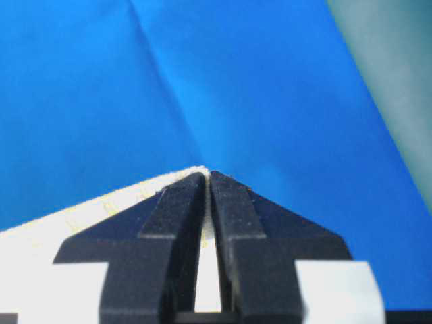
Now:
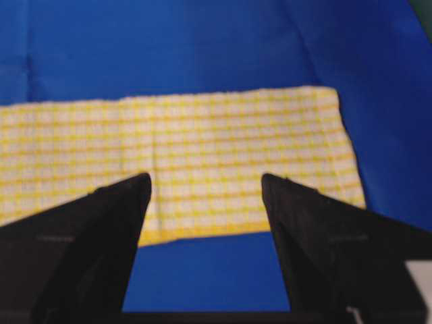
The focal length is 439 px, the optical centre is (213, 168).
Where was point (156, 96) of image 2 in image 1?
out of view
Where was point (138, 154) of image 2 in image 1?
out of view
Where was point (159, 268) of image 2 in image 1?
out of view
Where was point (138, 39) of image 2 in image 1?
out of view
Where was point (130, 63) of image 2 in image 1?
out of view
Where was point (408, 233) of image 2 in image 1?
on the gripper
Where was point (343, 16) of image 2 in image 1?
out of view
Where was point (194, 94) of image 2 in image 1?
out of view
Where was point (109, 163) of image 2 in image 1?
out of view
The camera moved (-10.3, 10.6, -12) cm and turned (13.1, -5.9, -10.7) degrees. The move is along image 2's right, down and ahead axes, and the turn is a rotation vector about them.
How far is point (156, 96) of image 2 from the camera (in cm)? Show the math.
In image 1: out of view, so can't triangulate
Depth ≈ 41.1 cm
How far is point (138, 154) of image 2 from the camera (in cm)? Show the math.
In image 1: out of view, so can't triangulate
Depth ≈ 37.4 cm
